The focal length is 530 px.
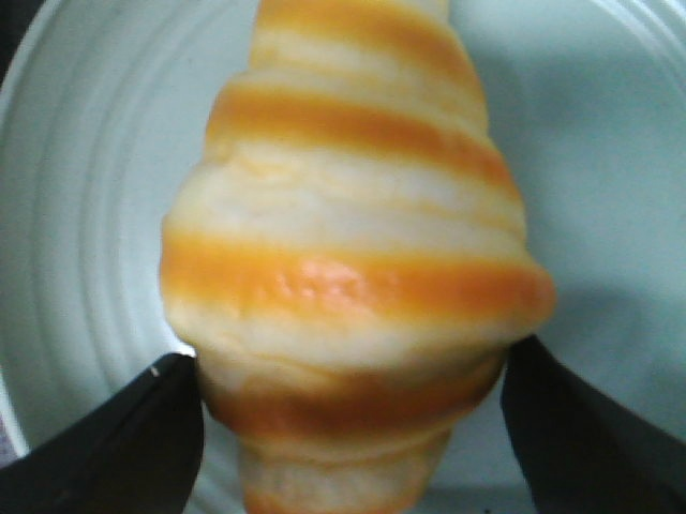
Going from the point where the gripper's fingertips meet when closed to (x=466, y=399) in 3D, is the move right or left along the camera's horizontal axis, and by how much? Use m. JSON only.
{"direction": "right", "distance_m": 0.021}

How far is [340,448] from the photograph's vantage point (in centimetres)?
9.5

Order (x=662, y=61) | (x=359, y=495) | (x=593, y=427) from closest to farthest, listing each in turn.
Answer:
1. (x=593, y=427)
2. (x=359, y=495)
3. (x=662, y=61)

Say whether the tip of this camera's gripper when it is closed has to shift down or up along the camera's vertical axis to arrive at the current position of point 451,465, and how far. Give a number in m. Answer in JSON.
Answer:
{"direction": "down", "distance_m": 0.024}

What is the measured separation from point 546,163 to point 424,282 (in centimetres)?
7.1

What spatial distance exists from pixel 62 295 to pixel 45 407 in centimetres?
2.7

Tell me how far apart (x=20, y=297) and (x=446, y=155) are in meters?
0.10

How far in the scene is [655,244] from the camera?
0.13m

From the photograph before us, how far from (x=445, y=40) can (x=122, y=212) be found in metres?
0.09

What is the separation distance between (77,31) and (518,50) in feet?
0.36

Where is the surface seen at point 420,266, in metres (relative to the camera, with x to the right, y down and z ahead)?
(0.013, 0.004, 0.088)

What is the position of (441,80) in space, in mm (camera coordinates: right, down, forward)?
(20, -33, 107)

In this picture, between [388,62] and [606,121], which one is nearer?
[388,62]

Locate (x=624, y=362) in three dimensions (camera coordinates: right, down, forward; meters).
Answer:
(0.071, 0.029, 0.132)

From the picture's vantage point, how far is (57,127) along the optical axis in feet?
0.43

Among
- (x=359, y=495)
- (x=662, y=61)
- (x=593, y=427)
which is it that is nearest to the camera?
(x=593, y=427)

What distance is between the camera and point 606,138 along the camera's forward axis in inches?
5.38

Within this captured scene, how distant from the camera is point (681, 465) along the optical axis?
0.228 ft

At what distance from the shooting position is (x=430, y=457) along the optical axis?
0.11 meters

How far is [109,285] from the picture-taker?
140 mm

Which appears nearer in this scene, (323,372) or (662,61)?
(323,372)

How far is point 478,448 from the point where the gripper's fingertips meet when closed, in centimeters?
4.2

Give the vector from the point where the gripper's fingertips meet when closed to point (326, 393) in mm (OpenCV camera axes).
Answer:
(-5, -6, -25)

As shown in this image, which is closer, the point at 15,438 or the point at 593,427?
the point at 593,427

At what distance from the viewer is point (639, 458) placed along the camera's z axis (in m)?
0.07

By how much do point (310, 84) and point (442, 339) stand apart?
0.172 ft

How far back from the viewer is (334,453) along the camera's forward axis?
0.312 feet
